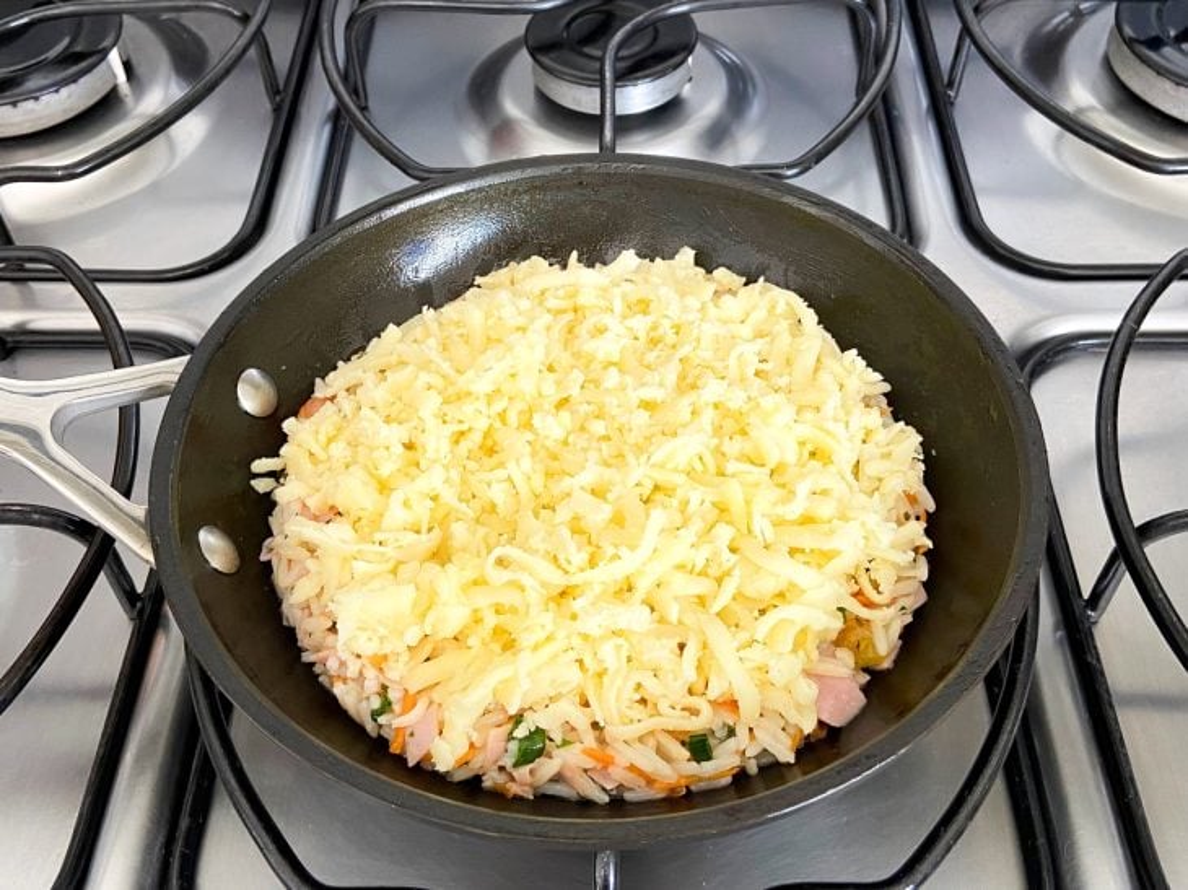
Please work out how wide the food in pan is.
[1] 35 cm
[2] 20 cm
2
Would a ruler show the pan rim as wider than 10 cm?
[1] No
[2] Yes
2
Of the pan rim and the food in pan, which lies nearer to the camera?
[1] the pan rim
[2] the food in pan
1
